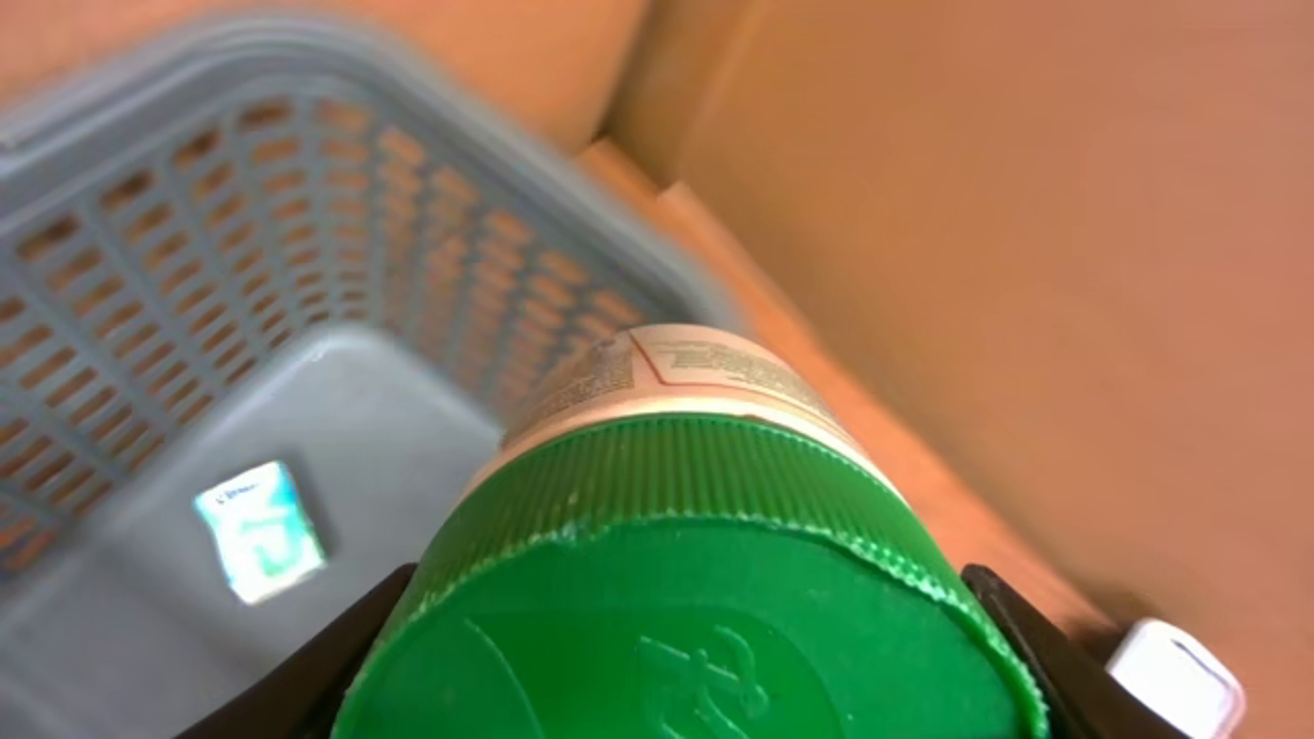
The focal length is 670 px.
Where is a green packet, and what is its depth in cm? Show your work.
Location: (253, 514)
Endpoints: (237, 477), (285, 588)
Apparent size = sqrt((285 - 237)**2 + (588 - 477)**2) = 121 px
Real size ~ 7.6 cm
Distance = focal length * real size / apparent size = 670 * 7.6 / 121 = 42.1 cm
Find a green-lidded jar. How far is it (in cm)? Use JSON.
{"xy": [686, 584], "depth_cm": 6.0}
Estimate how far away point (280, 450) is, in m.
0.46
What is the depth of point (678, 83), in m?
0.65
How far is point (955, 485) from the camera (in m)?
0.67
